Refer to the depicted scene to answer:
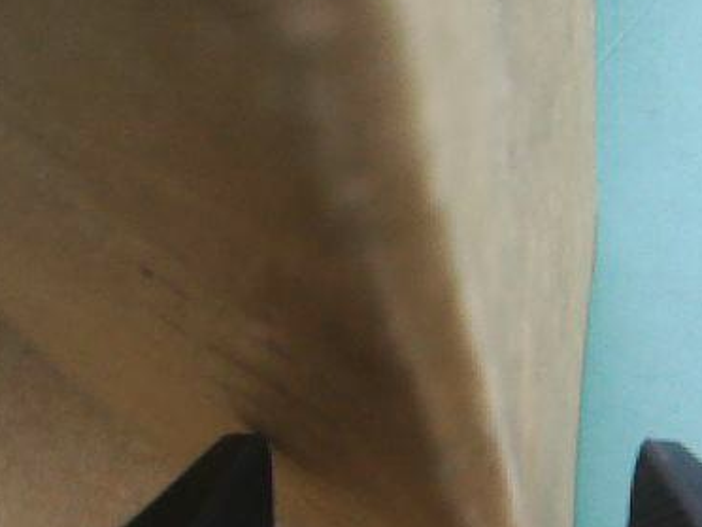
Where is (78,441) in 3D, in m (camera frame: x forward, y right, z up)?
(0.218, -0.061, -0.040)

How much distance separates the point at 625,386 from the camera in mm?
195

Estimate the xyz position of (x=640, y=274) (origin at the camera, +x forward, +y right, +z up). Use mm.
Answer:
(206, 65, -3)

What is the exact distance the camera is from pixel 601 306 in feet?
0.670

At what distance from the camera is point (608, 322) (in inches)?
7.96

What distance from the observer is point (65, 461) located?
0.216 metres

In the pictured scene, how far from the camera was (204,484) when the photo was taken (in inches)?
4.08

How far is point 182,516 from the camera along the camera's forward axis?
97mm

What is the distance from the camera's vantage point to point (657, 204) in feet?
0.696

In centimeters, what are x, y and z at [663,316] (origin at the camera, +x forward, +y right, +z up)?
(20.0, 6.9, -1.2)

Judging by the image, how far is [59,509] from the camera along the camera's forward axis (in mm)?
211

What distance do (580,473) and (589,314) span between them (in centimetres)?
3.6

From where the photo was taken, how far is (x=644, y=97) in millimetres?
226
